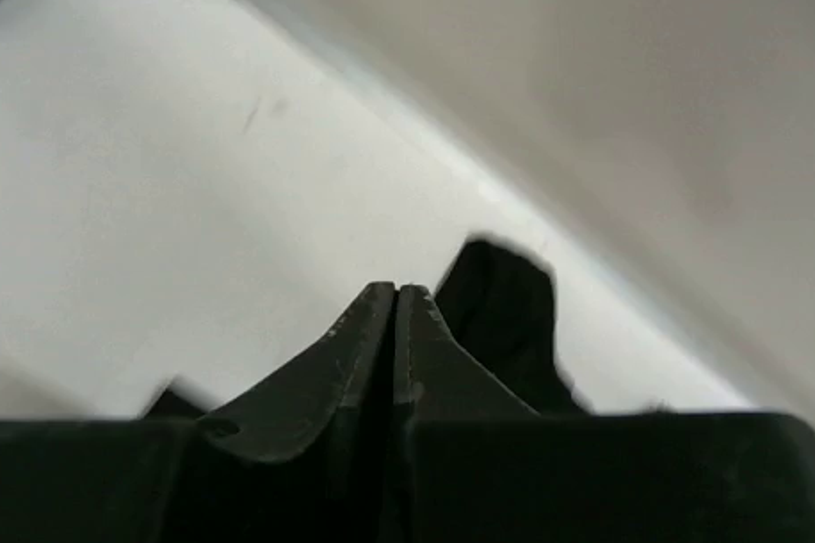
is the black fabric seen at <497, 294> to the right of the robot's gripper?
=> Yes.
Would moving the gripper ahead by 9.1cm leave its fingertips short of the black fabric seen at <497, 294>?
=> Yes.
